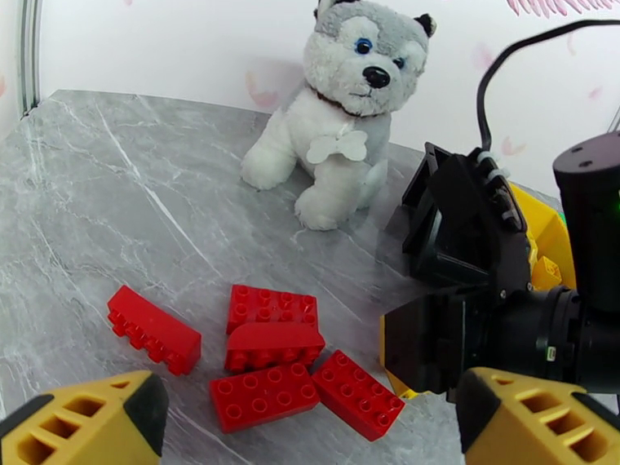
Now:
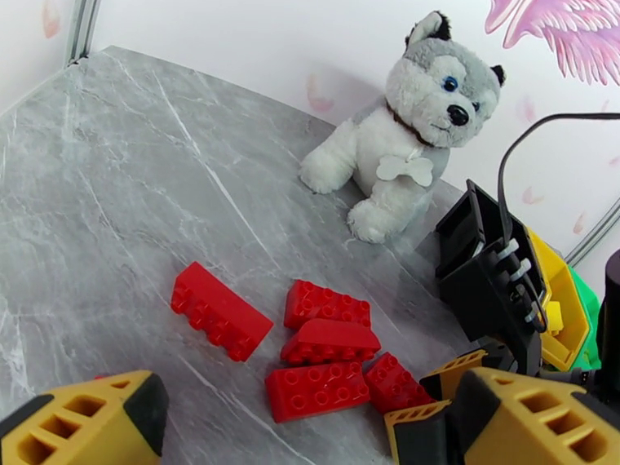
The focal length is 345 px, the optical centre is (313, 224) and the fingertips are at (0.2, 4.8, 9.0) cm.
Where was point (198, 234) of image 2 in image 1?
[138, 256]
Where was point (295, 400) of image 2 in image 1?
[230, 410]
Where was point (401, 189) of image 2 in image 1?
[341, 169]
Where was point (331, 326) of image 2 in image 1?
[265, 329]
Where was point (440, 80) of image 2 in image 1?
[351, 45]
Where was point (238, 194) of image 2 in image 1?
[178, 209]
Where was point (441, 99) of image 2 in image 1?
[355, 64]
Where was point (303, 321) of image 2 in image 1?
[234, 328]
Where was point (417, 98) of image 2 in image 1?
[331, 70]
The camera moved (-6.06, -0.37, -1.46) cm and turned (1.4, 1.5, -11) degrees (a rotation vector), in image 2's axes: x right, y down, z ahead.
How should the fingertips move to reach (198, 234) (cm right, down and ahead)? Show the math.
Match in image 1: (138, 256)
Lens distortion: too large to triangulate
Estimated depth ≈ 26.2 cm
Right of the camera ≈ -9.1 cm
Down from the camera ≈ 0.8 cm
From the fingertips = (right, down, depth) - fingertips = (-9.1, 0.8, 26.2) - (0.2, 4.8, 9.0) = (-9.3, -4.0, 17.2) cm
Between the fingers? no
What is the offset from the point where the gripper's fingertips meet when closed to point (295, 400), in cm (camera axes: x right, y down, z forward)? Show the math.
Match in image 1: (230, 410)
Lens distortion: too large to triangulate
Estimated depth ≈ 18.2 cm
Right of the camera ≈ -1.0 cm
Down from the camera ≈ 10.4 cm
From the fingertips = (right, down, depth) - fingertips = (-1.0, 10.4, 18.2) - (0.2, 4.8, 9.0) = (-1.2, 5.6, 9.2) cm
Between the fingers? no
